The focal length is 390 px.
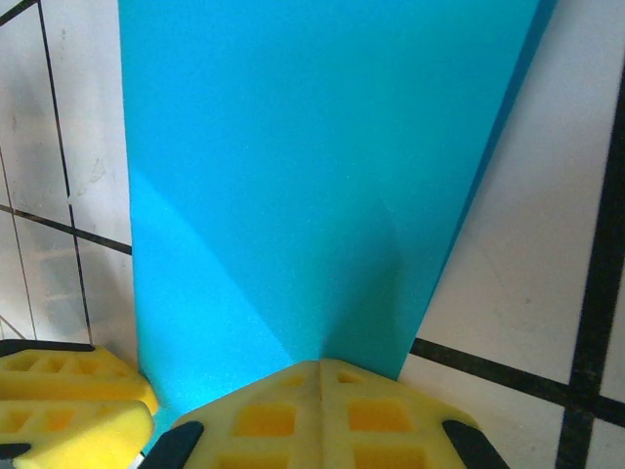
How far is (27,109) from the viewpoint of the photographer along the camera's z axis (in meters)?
0.192

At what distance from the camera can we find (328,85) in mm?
74

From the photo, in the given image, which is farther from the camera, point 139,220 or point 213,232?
point 139,220

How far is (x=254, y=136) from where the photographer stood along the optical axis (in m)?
0.090

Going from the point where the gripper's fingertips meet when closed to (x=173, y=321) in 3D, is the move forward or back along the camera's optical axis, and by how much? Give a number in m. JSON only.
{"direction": "forward", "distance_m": 0.039}

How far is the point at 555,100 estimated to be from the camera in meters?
0.055

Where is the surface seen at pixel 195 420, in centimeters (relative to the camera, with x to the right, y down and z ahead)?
(-2.0, 3.1, 6.5)

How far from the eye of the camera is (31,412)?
0.128m

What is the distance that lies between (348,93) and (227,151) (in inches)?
1.50

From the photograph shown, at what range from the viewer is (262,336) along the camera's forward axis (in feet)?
0.341

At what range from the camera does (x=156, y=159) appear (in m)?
0.119

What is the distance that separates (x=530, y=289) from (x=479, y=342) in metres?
0.013

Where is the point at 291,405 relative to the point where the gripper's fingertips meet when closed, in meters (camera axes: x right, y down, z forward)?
(-0.006, -0.004, -0.023)

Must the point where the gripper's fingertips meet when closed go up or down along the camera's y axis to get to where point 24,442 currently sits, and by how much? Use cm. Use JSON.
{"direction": "down", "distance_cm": 2.8}

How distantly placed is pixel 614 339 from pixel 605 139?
2.9 centimetres

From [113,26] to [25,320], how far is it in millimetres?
242

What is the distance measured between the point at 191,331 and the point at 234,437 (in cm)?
7.0

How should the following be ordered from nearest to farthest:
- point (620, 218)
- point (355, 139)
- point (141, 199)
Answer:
point (620, 218)
point (355, 139)
point (141, 199)

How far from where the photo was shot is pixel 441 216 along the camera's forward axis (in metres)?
0.067

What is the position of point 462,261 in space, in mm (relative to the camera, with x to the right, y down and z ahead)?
(26, 4, 68)

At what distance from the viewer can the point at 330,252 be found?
0.084 m

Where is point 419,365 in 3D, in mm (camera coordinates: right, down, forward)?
(22, 26, 77)

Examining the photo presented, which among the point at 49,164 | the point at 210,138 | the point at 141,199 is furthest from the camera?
the point at 49,164

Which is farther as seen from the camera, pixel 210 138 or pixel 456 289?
pixel 210 138

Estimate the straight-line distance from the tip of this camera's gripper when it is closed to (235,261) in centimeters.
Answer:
3.8

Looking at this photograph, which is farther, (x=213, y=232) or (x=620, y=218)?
(x=213, y=232)
